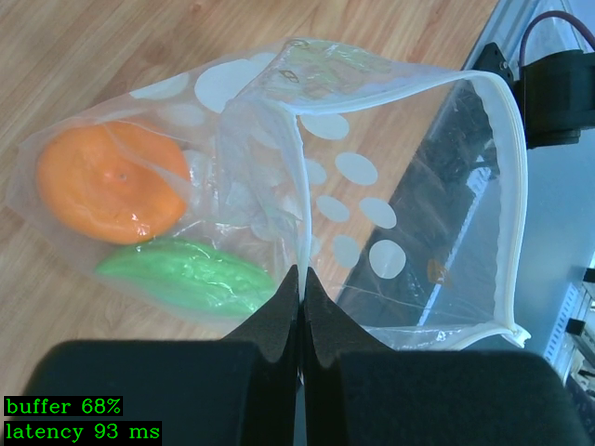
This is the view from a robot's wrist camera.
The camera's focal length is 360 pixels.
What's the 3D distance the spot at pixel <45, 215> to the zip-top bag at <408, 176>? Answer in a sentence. The spot at pixel <45, 215> and the zip-top bag at <408, 176> sit about 0.348m from each other.
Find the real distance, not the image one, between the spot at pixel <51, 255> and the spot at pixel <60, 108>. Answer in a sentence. A straight line from the spot at pixel <51, 255> to the spot at pixel <60, 108> would be 0.098m long.
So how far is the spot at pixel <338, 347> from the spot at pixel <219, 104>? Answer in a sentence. The 3D distance between the spot at pixel <338, 347> and the spot at pixel <219, 104> comes to 0.255m.
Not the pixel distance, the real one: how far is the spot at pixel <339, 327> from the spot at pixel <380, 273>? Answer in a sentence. The distance of the spot at pixel <339, 327> from the spot at pixel <380, 273> is about 0.331m.
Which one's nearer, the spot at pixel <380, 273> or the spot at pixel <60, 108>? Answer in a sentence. Of the two, the spot at pixel <380, 273> and the spot at pixel <60, 108>, the one nearest the camera is the spot at pixel <60, 108>.
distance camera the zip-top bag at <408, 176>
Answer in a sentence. The estimated depth of the zip-top bag at <408, 176> from the camera is 0.419m.
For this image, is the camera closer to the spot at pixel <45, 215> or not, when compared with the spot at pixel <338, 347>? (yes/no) No
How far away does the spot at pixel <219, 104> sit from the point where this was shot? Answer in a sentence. The range from the camera to the spot at pixel <219, 104> is 0.286m.
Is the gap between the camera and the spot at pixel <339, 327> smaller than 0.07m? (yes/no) No
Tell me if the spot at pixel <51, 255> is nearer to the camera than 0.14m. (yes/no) No
